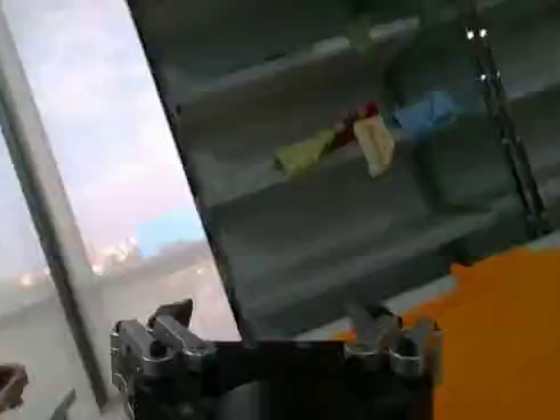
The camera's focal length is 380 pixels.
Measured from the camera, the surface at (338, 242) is 157 cm away.
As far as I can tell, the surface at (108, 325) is 160 cm from the camera.
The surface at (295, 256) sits 153 cm from the camera.
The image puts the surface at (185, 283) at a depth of 163 cm.
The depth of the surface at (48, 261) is 155 cm.
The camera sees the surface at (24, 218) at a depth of 156 cm.
